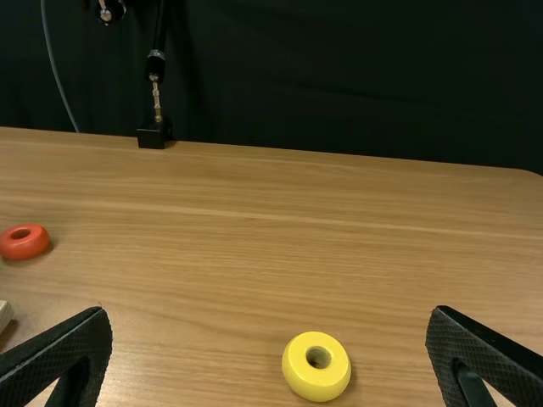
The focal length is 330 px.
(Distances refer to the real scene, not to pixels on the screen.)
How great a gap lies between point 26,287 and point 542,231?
60.3cm

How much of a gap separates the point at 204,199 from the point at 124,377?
25.2 cm

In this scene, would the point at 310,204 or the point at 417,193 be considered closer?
the point at 310,204

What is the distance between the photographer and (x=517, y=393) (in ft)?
0.199

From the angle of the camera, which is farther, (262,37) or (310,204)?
(262,37)

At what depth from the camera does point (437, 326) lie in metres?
0.088

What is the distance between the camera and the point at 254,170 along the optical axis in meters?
0.531

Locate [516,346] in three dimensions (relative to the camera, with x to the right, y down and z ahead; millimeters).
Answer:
(51, 29, 67)

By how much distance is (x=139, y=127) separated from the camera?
0.578 metres

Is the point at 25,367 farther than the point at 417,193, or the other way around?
the point at 417,193

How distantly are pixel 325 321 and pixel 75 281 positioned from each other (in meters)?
0.234

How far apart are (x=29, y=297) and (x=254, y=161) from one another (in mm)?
367

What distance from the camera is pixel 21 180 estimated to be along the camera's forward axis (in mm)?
463

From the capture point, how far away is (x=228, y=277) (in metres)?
0.325

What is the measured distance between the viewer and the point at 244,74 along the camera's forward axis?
65.8 cm

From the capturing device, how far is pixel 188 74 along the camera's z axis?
2.195ft

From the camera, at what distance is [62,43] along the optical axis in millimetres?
654

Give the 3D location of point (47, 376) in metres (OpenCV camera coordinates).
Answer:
(-0.047, 0.037, 0.070)

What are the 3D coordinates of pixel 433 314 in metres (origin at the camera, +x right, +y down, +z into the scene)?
(0.047, 0.031, 0.091)

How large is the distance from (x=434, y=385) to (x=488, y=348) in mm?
217

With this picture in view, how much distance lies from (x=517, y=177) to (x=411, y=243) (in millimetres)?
342

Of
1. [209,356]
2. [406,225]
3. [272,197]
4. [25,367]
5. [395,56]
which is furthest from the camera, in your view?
[395,56]

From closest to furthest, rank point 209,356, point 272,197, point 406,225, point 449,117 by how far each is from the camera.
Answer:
point 209,356 < point 406,225 < point 272,197 < point 449,117
